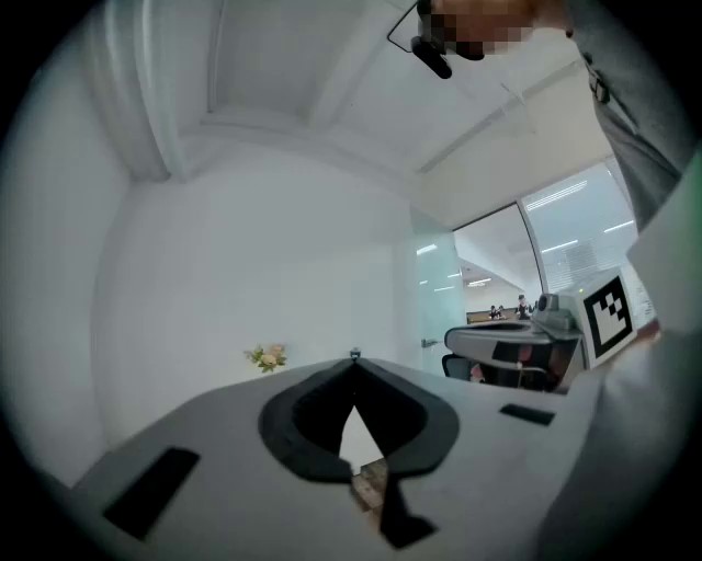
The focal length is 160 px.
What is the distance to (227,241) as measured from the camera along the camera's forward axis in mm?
829

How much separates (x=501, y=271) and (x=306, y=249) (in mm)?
4622

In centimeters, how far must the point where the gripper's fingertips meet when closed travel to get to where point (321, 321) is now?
93.4

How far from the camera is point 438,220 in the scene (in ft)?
5.750

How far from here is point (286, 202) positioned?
104.8 centimetres

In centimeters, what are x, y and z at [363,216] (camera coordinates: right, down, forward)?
(10.0, -52.2, 132.5)

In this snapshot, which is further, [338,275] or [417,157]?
[417,157]

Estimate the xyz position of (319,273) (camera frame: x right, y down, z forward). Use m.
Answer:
(-0.206, -0.036, 1.058)

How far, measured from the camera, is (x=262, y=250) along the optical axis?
0.919m

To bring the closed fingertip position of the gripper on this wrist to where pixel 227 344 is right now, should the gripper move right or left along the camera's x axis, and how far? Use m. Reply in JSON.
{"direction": "left", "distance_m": 0.671}

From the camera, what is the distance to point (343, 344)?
40.66 inches

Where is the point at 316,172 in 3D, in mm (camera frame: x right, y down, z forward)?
(-289, -880, 1213)

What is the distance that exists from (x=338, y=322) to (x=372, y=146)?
7.056 feet

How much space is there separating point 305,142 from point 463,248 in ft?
8.759

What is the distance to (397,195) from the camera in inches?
63.54

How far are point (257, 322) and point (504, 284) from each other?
17.470 feet

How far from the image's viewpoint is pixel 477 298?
3954mm

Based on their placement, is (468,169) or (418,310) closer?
(418,310)

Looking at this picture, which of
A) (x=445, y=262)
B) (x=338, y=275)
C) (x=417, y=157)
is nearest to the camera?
(x=338, y=275)

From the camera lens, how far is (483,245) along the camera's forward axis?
8.984 ft

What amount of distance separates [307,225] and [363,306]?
68.6cm

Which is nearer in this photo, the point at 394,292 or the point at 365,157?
the point at 394,292

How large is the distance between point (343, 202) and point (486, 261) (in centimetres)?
333.6

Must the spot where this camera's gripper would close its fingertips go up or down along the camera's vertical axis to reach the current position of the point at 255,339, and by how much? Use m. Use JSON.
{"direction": "down", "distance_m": 0.278}

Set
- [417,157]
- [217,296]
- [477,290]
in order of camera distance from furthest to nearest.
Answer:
[477,290] → [417,157] → [217,296]

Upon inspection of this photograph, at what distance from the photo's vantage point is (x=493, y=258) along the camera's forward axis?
10.028 feet

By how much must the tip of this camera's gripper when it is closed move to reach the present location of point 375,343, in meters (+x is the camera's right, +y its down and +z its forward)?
(0.166, 0.413, 1.029)
